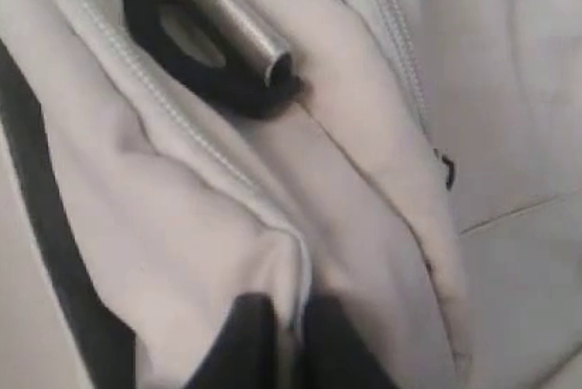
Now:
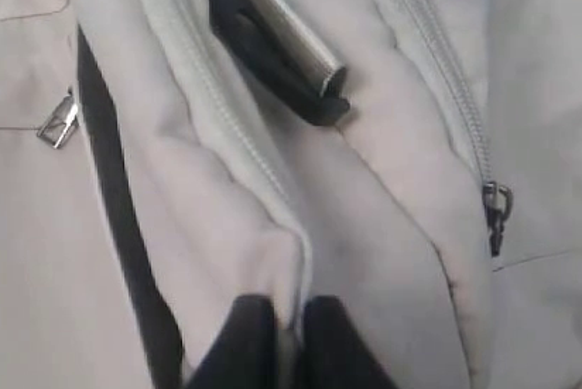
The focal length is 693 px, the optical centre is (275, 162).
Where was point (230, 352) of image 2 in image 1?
on the gripper
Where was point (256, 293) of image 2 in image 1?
moved
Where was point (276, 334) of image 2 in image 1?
on the gripper
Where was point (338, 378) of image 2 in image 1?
on the gripper
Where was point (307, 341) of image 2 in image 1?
on the gripper
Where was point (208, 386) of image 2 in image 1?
on the gripper
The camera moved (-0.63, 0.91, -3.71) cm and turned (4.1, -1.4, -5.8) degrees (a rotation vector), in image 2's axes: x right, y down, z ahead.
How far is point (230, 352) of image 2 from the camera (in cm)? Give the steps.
In image 1: it moves with the camera, so can't triangulate
Depth by eye ≈ 9.4 cm
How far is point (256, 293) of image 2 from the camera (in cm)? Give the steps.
In image 1: it moved, so can't triangulate
Depth by eye ≈ 12.0 cm
